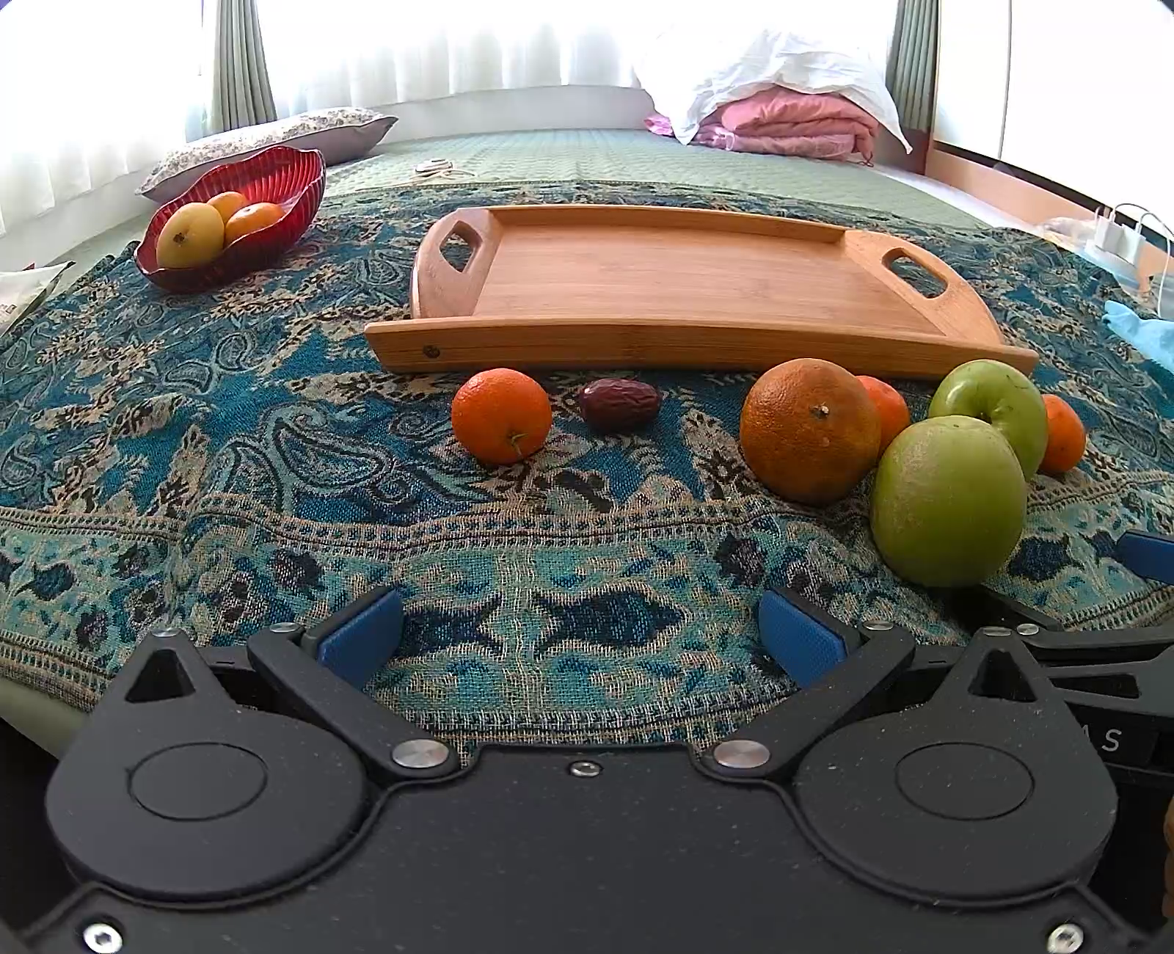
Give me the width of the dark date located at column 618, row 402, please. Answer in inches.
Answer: Around 0.8 inches across.
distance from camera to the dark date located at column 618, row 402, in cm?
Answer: Roughly 20.7 centimeters.
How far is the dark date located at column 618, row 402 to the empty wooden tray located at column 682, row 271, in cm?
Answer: Looks like 18.6 centimeters.
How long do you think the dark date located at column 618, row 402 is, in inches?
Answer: Somewhere around 1.3 inches.
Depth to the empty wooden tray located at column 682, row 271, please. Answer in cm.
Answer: Its depth is about 35.0 centimeters.
